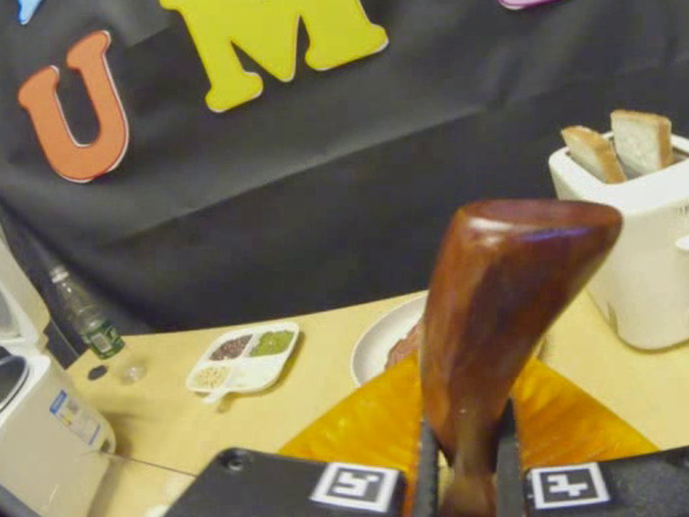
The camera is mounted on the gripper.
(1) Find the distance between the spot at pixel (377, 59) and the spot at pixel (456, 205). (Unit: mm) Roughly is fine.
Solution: 318 millimeters.
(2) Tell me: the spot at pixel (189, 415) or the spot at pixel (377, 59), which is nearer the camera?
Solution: The spot at pixel (189, 415).
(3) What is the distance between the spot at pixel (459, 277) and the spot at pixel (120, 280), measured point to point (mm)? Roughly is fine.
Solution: 975 millimeters.
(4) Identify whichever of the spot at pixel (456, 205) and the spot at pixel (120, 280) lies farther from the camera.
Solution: The spot at pixel (120, 280).
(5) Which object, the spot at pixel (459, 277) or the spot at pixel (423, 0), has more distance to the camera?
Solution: The spot at pixel (423, 0).
